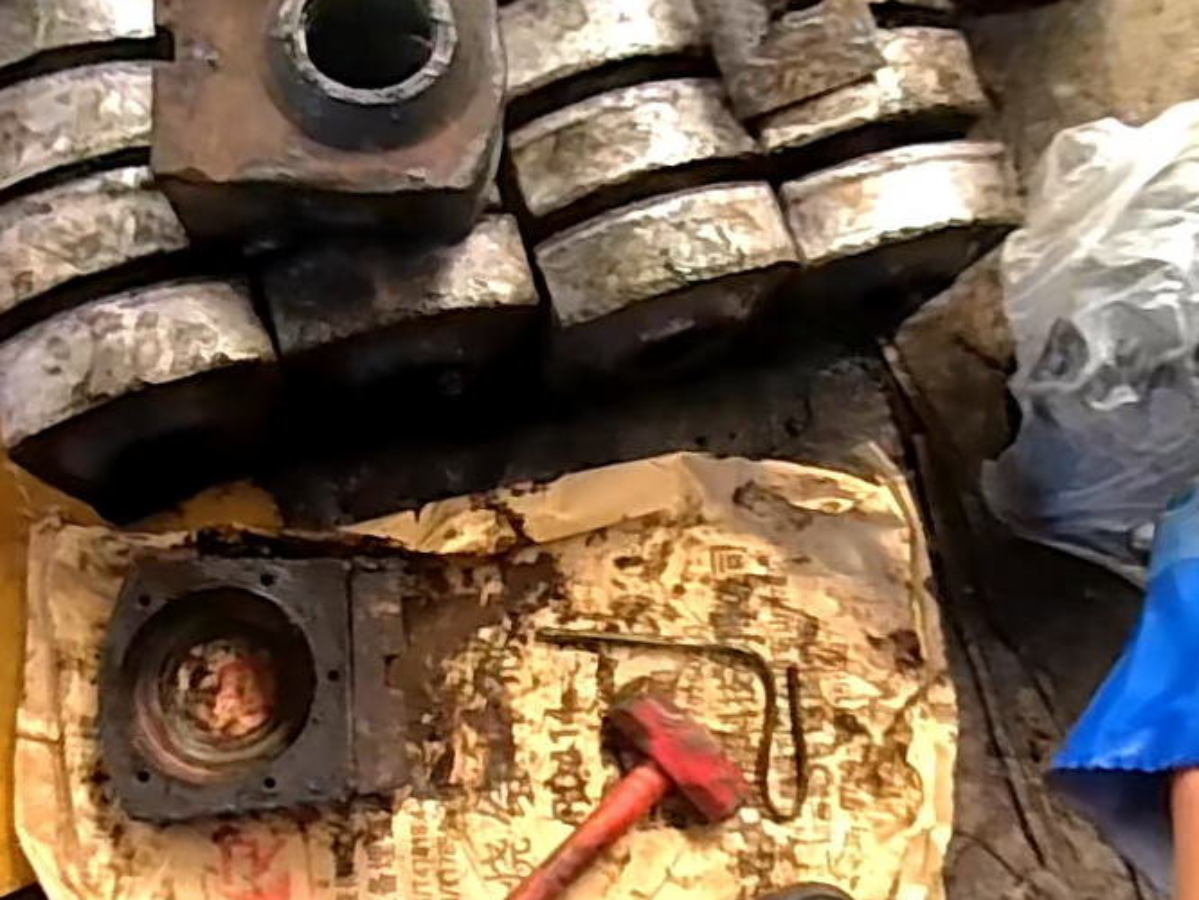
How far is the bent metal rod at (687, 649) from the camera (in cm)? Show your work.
Edge pixels: (541, 626), (795, 819)
Real size ≈ 24.0 cm
Apparent size = √((795 − 541)² + (819 − 626)²) = 319 px
Focal length ≈ 1000 px
Depth = focal length × real size / apparent size = 1000 × 24.0 / 319 = 75.2 cm
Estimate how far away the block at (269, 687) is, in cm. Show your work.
Edge pixels: (97, 689), (402, 689)
Real size ≈ 20.9 cm
Apparent size = 402 − 97 = 305 px
Depth = focal length × real size / apparent size = 1000 × 20.9 / 305 = 68.5 cm
